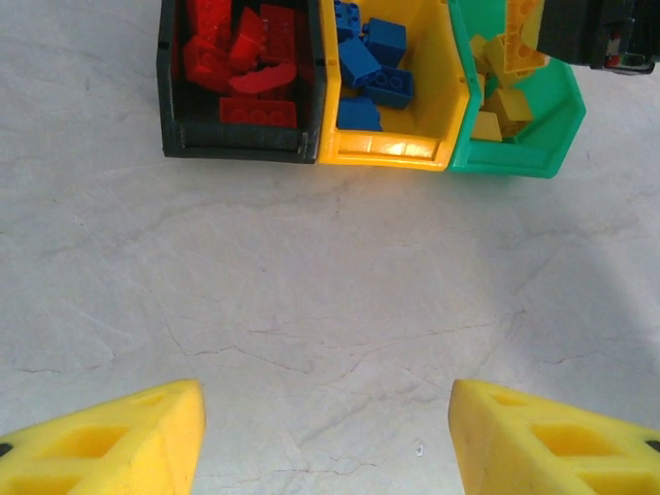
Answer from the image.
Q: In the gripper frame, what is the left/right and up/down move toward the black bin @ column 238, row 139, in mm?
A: left: 67 mm; up: 10 mm
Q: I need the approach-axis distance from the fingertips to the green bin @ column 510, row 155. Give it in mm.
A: ~307 mm
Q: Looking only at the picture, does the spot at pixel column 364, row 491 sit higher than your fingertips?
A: no
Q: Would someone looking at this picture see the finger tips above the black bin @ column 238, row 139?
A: no
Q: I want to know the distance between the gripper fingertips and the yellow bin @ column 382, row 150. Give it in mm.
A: ~282 mm
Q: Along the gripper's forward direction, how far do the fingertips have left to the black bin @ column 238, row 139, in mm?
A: ~254 mm
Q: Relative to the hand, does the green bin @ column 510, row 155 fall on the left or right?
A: right
